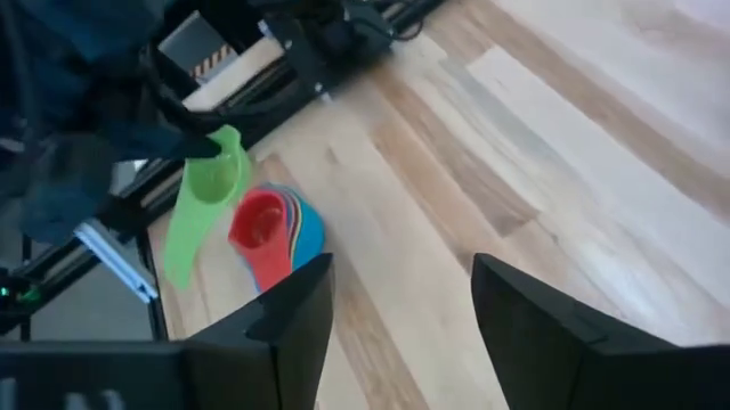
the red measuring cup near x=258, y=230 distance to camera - 0.377 m
